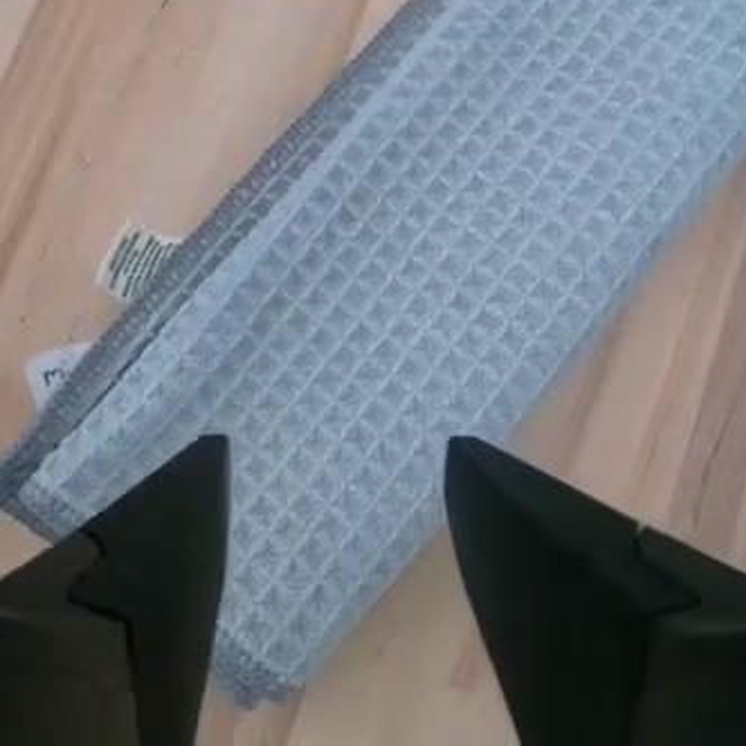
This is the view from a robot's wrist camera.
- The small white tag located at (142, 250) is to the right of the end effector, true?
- nope
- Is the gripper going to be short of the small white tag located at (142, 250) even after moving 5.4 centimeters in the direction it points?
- yep
